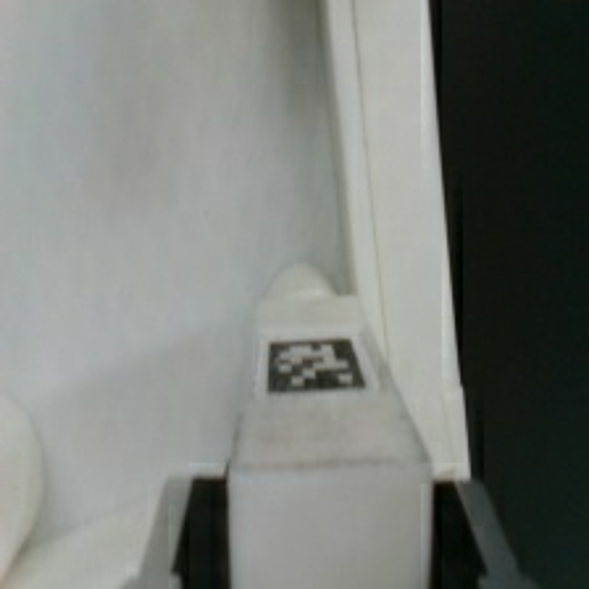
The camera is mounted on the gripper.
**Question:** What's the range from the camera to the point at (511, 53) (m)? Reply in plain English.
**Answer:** Seen from the camera, the point at (511, 53) lies at a depth of 0.147 metres.

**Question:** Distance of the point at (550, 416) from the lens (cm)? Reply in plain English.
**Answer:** In this image, the depth of the point at (550, 416) is roughly 16.2 centimetres.

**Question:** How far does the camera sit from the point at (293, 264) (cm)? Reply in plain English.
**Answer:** Along the camera's viewing axis, the point at (293, 264) is 15.2 centimetres out.

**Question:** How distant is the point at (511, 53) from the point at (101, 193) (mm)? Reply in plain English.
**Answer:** The estimated distance from the point at (511, 53) to the point at (101, 193) is 147 millimetres.

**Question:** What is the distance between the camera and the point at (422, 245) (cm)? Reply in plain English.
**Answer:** The camera sees the point at (422, 245) at a depth of 12.7 centimetres.

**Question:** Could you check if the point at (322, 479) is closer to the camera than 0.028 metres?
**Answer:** no

